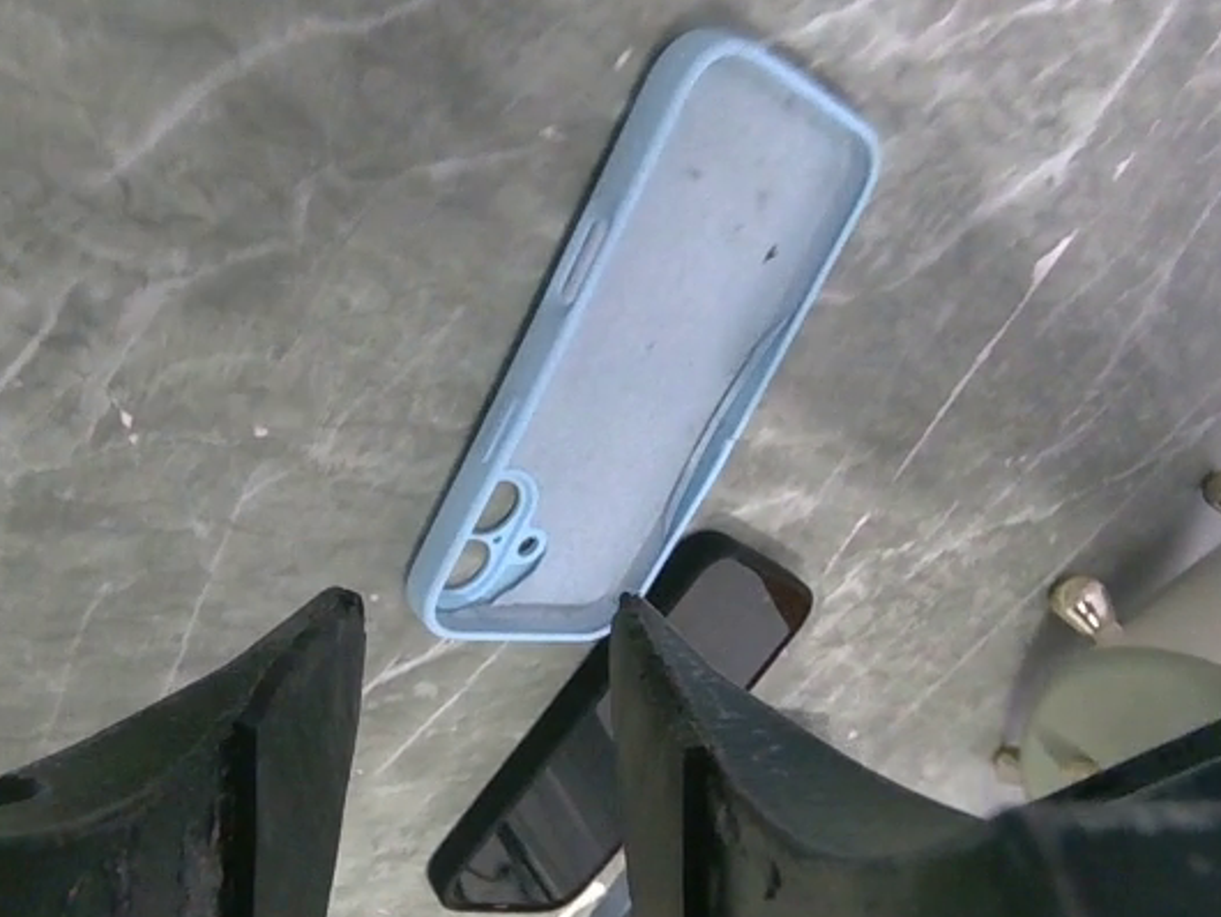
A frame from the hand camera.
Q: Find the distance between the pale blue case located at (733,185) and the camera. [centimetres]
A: about 23.1 cm
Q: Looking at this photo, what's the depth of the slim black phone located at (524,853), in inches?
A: about 13.0 in
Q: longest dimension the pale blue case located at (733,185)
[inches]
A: about 6.1 in
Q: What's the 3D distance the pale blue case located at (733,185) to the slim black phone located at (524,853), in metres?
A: about 0.220 m
